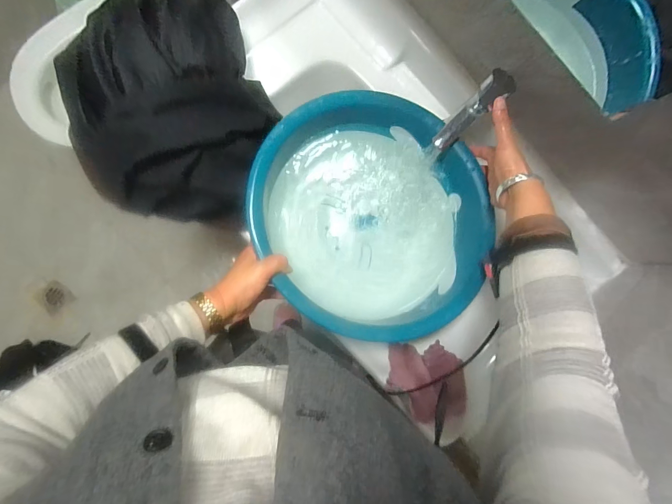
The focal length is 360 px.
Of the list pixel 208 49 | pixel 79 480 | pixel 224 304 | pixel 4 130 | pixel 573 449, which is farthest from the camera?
pixel 4 130

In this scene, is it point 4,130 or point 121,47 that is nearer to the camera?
point 121,47

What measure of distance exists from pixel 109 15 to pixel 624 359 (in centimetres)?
83.4

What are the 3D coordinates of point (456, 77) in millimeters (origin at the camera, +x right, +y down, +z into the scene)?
(216, -314, 654)

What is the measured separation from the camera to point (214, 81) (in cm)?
50.8

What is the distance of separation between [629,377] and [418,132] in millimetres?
456

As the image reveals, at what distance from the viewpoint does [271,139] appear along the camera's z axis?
1.671 feet

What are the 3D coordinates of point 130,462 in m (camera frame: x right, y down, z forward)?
(-0.112, 0.115, 0.198)

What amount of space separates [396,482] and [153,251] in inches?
49.03

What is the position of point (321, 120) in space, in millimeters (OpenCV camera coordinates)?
(-23, -205, 567)

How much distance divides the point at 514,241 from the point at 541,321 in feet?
0.36

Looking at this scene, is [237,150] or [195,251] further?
[195,251]

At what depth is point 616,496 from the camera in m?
0.22

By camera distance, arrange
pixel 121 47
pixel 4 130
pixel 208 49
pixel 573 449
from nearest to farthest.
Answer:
1. pixel 573 449
2. pixel 121 47
3. pixel 208 49
4. pixel 4 130

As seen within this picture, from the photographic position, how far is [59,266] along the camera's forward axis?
1.22 m

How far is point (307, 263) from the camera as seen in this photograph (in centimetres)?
61.6

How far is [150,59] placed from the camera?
0.47m

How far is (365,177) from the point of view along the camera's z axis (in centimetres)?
61.4

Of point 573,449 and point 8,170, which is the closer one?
point 573,449

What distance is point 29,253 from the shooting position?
3.850ft

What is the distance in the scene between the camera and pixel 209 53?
51.7cm

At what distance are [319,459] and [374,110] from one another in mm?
514

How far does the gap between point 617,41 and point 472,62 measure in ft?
0.84
